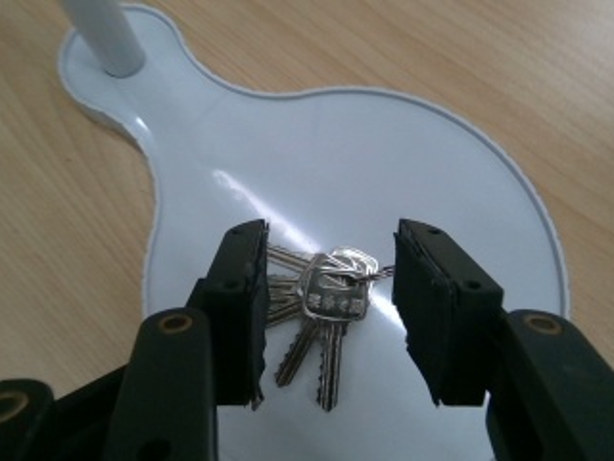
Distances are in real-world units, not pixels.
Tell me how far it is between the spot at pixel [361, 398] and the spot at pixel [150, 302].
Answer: 3.5 inches
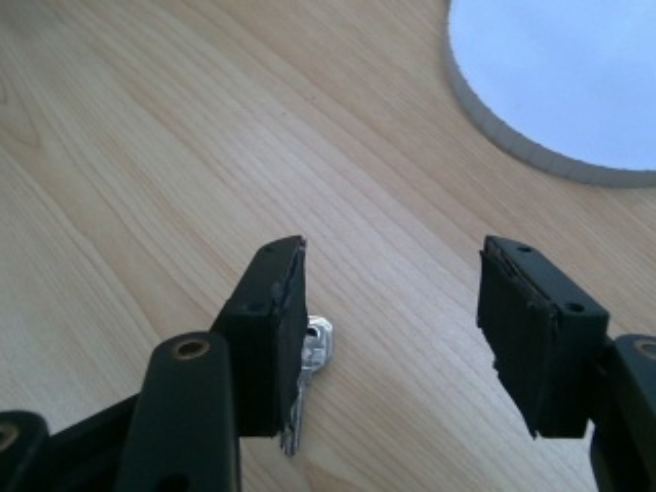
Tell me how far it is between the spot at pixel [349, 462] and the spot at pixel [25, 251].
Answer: 7.1 inches
